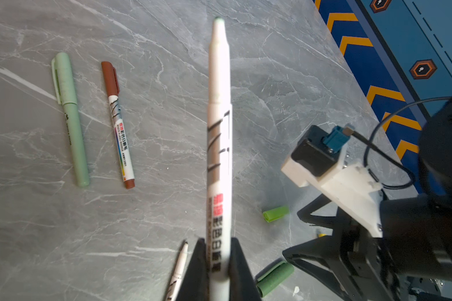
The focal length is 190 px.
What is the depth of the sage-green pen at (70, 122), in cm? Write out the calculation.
Real span: about 13.5 cm
Edge pixels: (58, 53), (81, 186)
Span in pixels = sqrt((81 - 58)^2 + (186 - 53)^2) = 135 px
Depth = focal length * real span / span in pixels = 190 * 13.5 / 135 = 19.0 cm
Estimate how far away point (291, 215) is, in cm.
29.1
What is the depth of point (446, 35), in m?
0.43
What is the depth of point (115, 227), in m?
0.19
